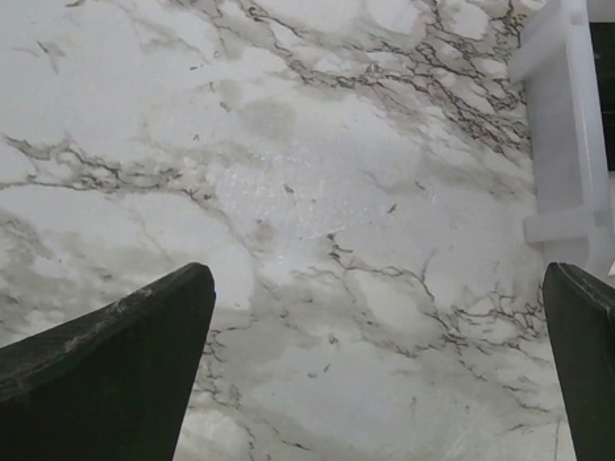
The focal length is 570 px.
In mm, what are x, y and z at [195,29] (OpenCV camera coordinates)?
(-57, -106, 309)

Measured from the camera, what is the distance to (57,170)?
0.30 meters

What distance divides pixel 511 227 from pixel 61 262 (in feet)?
0.76

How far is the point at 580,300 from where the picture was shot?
0.11 metres

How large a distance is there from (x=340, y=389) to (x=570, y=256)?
13.4 centimetres

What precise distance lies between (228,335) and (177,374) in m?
0.17

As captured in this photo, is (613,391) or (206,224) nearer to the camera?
(613,391)

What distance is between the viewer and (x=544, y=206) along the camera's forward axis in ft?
0.95

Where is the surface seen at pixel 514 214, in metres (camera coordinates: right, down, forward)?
(0.115, -0.009, 0.302)

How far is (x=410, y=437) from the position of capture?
0.30 m

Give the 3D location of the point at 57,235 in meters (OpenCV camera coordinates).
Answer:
(-0.120, 0.002, 0.303)

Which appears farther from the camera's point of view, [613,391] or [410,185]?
[410,185]

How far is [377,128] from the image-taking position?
0.31 m

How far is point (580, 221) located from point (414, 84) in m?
0.12

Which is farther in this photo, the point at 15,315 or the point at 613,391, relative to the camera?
the point at 15,315

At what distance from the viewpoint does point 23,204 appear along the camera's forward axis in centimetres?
30.4

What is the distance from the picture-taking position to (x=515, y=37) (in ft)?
1.01

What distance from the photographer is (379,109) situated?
1.005 ft

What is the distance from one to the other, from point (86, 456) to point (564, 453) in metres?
0.28

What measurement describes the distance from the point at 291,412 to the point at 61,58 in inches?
8.40

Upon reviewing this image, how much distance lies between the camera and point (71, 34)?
0.31m
